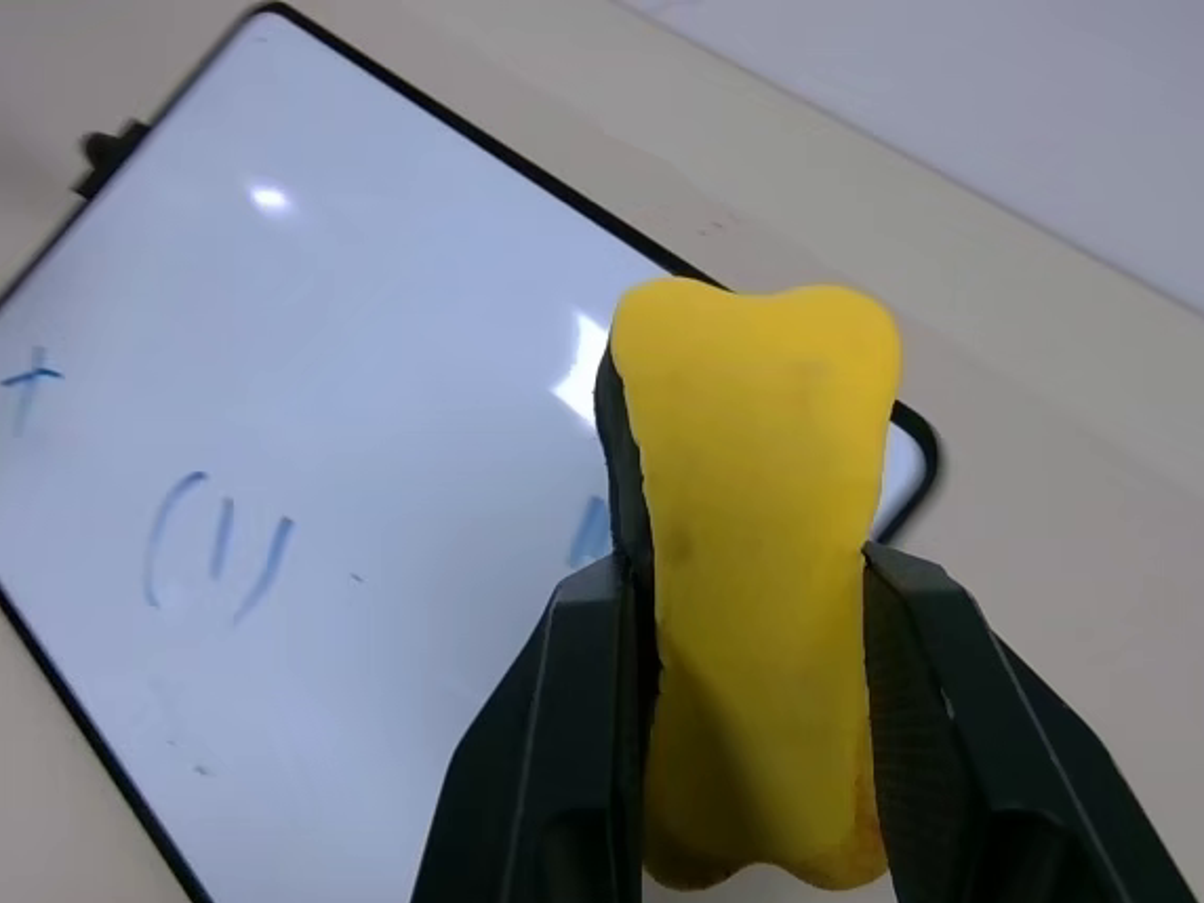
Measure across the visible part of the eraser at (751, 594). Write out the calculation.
Actual span ≈ 6.6 cm
Opposite edges: (748, 865), (756, 296)
Span in pixels = √((756 − 748)² + (865 − 296)²) = 569 px
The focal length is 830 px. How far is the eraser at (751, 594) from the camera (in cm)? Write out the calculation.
Distance from the camera = focal length × actual span / span in pixels = 830 × 6.6 / 569 = 9.6 cm
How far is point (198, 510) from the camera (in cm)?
25.1
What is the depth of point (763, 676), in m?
0.088
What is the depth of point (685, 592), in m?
0.089
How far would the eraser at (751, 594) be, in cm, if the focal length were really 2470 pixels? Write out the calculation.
Distance from the camera = focal length × actual span / span in pixels = 2470 × 6.6 / 569 = 28.7 cm
